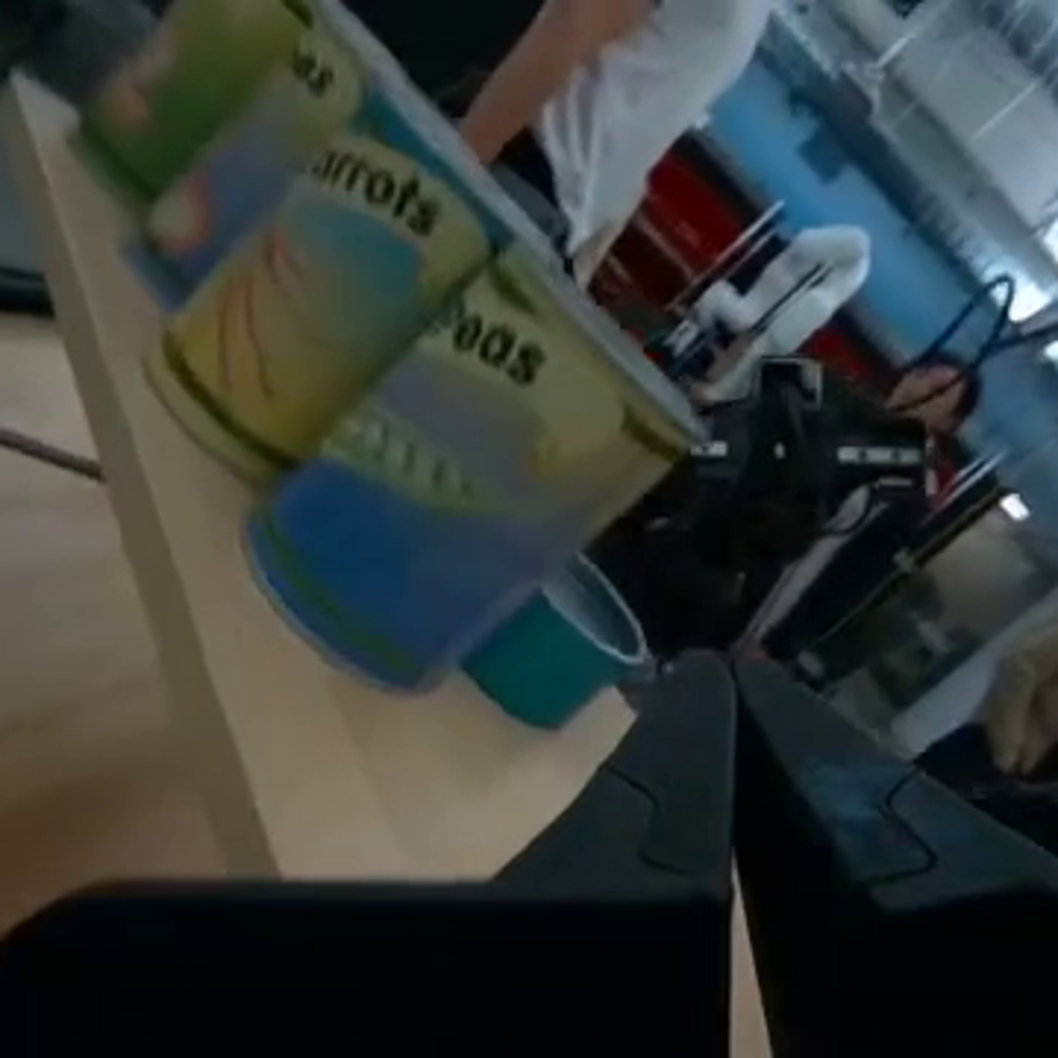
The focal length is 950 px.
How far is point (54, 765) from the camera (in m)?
0.322
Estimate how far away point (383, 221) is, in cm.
23.4
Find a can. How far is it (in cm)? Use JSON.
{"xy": [509, 439], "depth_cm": 20.3}
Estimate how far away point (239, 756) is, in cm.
17.7
